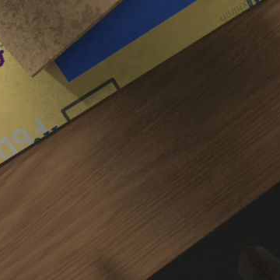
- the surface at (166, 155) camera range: 191 millimeters.
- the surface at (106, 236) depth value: 201 millimeters.
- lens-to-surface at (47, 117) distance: 177 millimeters.
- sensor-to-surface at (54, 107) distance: 176 millimeters.
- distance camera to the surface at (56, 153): 185 millimeters.
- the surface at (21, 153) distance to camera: 184 millimeters.
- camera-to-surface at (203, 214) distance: 202 millimeters.
